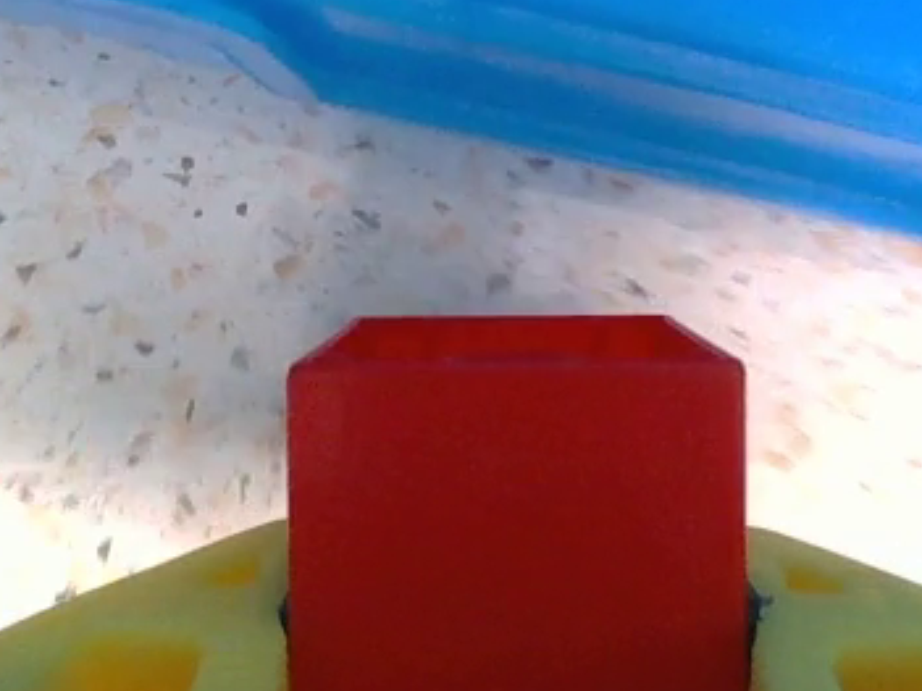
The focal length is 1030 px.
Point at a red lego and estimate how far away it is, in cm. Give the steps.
Location: (521, 487)
Endpoints: (290, 579), (744, 579)
Size in pixels = 744 - 290 = 454 px
Physical size ~ 3.1 cm
Distance = focal length * physical size / size in pixels = 1030 * 3.1 / 454 = 7.0 cm
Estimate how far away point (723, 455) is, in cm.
7.1
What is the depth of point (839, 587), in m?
0.077
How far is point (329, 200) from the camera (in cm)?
12.4
